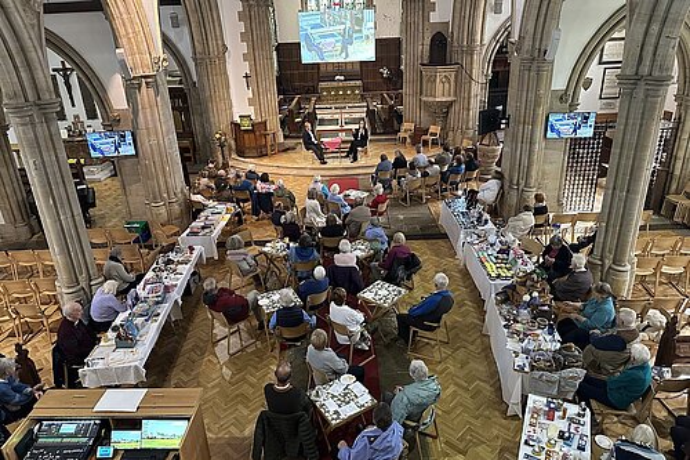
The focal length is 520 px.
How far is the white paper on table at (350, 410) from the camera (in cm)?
525.4
